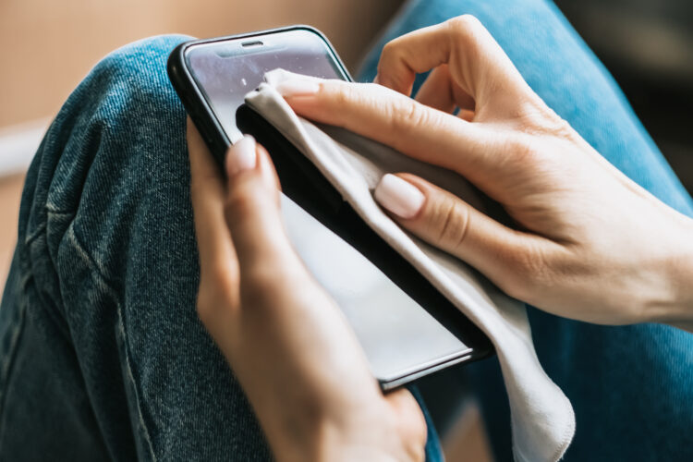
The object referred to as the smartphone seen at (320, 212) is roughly 13.5 cm long.
